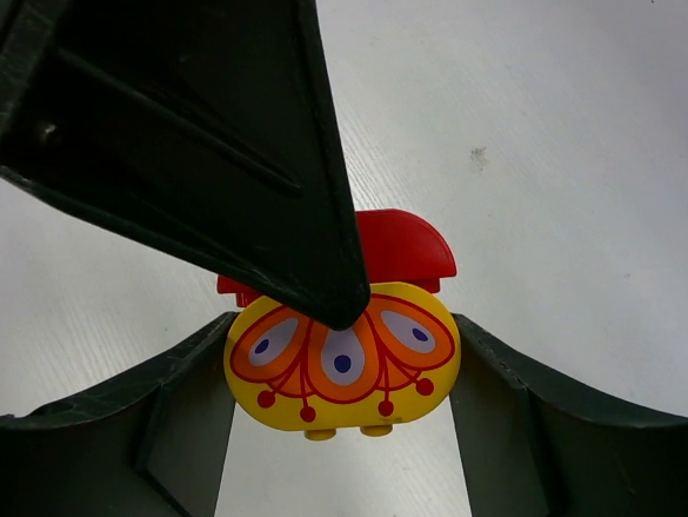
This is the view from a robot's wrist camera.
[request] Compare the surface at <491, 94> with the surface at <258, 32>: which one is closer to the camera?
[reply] The surface at <258, 32>
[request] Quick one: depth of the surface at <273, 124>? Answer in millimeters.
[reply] 89 mm
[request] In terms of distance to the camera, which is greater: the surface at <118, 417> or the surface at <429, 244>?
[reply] The surface at <429, 244>
